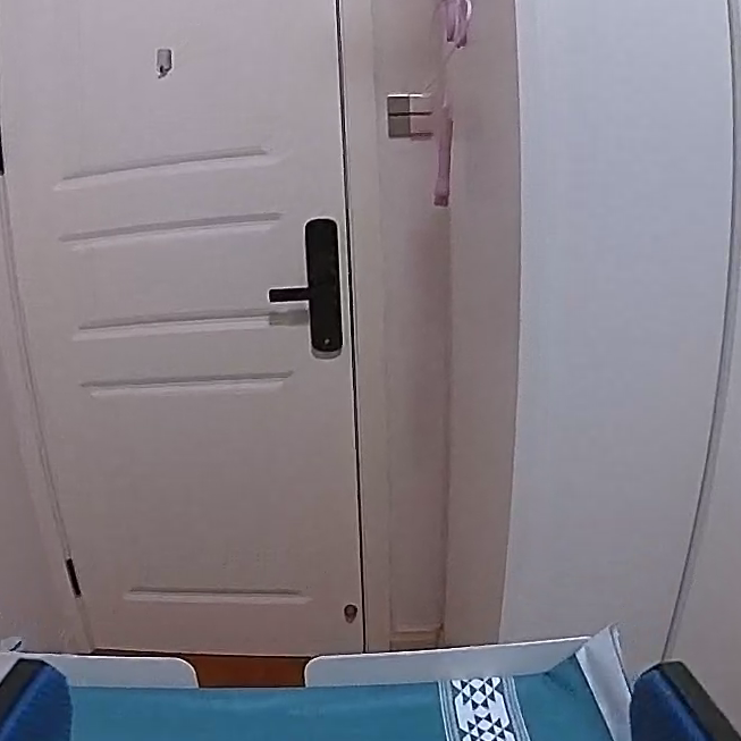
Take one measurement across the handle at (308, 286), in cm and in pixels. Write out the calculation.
Physical span ≈ 12.6 cm
Edge pixels: (270, 288), (339, 286)
Span in the image = √((339 − 270)² + (288 − 286)²) = 69 px
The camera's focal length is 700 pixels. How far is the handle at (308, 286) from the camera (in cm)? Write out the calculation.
Distance from the camera = focal length × physical span ÷ span in the image = 700 × 12.6 ÷ 69 = 127.8 cm
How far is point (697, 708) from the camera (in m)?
0.09
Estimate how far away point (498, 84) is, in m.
0.56
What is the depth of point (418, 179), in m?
1.15
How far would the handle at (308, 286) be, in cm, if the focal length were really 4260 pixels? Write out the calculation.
Distance from the camera = focal length × physical span ÷ span in the image = 4260 × 12.6 ÷ 69 = 777.9 cm
